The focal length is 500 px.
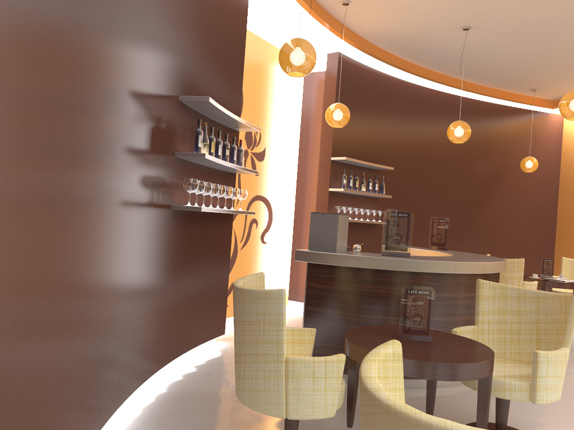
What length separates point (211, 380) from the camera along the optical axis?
4.06 meters

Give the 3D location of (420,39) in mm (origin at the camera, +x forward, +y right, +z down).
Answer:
(6976, 1876, -2466)

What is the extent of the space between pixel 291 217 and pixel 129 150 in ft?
16.0

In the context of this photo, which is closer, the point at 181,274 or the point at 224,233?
the point at 181,274

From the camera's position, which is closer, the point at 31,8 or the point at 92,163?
the point at 31,8

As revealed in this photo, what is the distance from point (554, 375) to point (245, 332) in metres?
1.93

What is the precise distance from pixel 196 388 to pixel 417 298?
1.91 meters

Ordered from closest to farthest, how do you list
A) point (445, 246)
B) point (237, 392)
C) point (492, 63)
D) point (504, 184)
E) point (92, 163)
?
point (92, 163)
point (237, 392)
point (445, 246)
point (492, 63)
point (504, 184)

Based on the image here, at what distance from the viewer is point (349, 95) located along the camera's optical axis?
738 cm

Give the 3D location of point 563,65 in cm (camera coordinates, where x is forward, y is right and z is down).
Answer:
(764, 424, -229)

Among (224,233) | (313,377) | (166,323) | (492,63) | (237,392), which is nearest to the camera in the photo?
(313,377)

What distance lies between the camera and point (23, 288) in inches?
60.9

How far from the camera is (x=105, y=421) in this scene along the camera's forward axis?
9.49 feet

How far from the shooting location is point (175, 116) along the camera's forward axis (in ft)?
12.7

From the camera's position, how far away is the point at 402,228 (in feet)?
14.3

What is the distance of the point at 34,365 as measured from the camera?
172cm

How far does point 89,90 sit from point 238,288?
4.01 feet

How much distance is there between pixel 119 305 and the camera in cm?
299

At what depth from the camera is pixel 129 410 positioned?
3.36 m

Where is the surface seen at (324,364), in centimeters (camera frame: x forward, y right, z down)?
(253, 19, 76)

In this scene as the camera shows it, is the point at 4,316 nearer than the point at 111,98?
Yes

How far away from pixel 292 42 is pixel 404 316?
2187mm

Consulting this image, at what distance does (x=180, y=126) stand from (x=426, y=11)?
3734 millimetres
